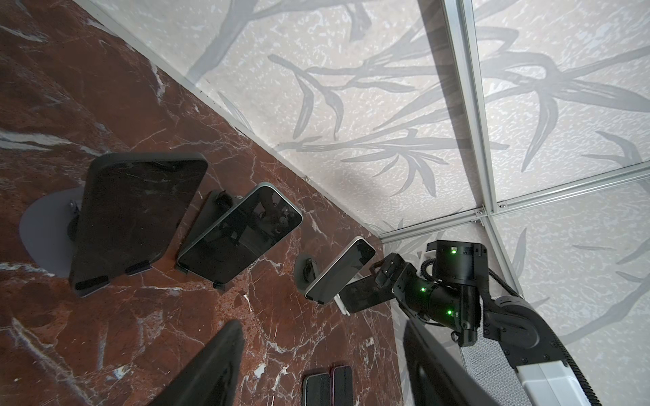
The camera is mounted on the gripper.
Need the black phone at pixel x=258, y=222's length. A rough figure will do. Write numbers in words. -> One hundred forty-six millimetres
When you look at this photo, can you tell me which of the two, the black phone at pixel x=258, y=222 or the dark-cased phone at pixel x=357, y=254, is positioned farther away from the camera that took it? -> The dark-cased phone
